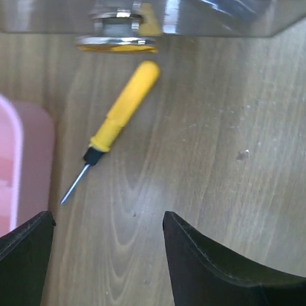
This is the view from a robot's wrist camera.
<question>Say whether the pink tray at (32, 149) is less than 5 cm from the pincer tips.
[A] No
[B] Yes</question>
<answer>[A] No</answer>
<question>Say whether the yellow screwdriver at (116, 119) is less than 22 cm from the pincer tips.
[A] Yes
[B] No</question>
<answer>[A] Yes</answer>
